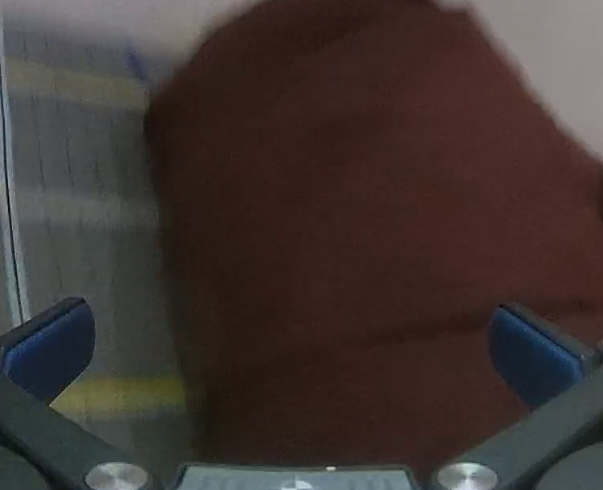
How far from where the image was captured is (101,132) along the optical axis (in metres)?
0.34

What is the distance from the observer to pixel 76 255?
27.9 cm

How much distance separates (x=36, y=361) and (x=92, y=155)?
24.5 centimetres

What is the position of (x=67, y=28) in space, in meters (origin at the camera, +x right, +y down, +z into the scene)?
(-0.177, -0.159, 0.404)

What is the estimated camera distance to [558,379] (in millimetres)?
105

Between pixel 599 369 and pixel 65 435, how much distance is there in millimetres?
81

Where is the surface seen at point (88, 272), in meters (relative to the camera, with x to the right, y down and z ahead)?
(-0.102, 0.015, 0.276)

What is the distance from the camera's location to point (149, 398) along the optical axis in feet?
0.82

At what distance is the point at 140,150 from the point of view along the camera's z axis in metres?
0.35

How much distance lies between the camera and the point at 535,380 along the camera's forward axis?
11.4 cm

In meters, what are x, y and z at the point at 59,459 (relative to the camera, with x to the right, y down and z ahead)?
(-0.030, 0.027, 0.067)

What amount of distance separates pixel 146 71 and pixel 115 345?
0.766 feet

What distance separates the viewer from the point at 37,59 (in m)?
0.36

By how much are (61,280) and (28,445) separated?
0.21 meters

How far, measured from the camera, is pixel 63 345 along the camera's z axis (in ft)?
0.38

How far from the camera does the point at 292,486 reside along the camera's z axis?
0.06 meters
